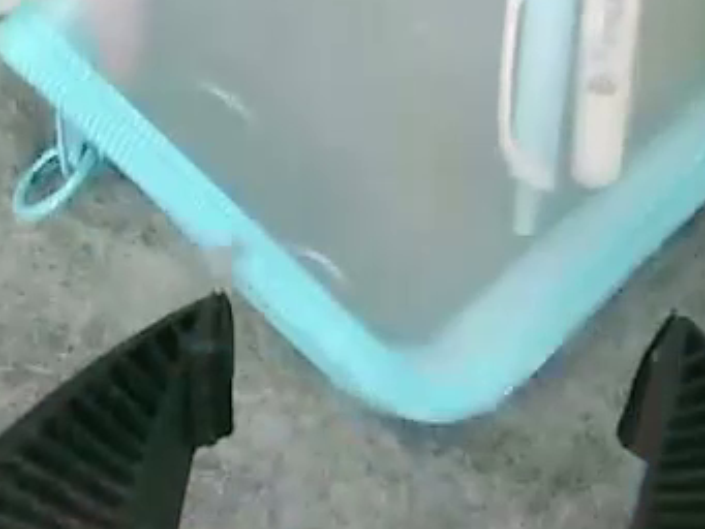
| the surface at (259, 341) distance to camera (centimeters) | 22.0 |
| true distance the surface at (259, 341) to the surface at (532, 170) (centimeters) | 7.5 |
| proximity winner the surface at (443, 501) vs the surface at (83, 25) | surface at (83, 25) |
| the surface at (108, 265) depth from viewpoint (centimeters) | 21.2 |
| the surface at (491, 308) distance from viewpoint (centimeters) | 21.6 |
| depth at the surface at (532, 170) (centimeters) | 21.7 |
